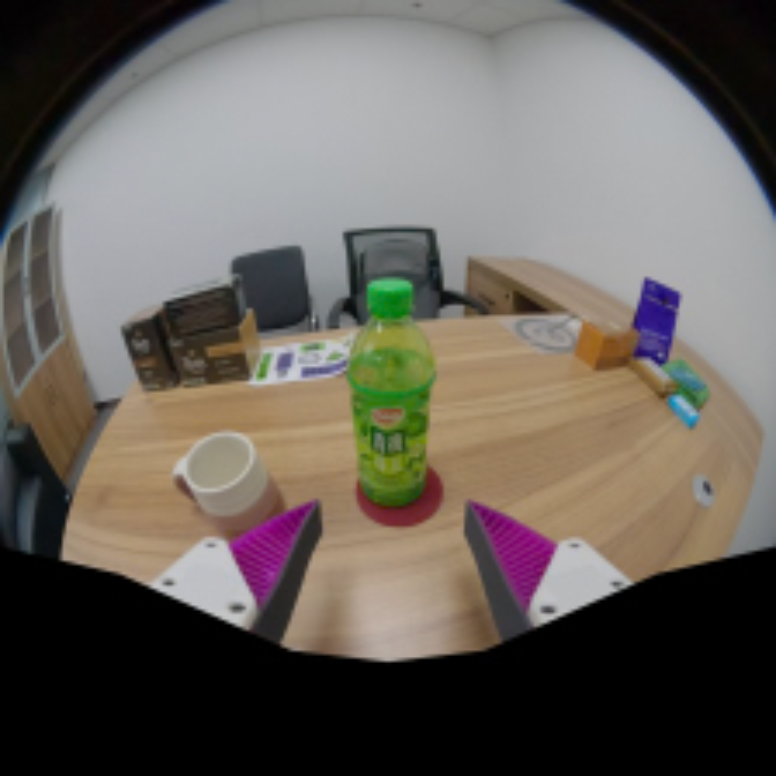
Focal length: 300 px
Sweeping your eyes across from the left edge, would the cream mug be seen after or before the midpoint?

before

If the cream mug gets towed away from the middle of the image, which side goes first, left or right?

left

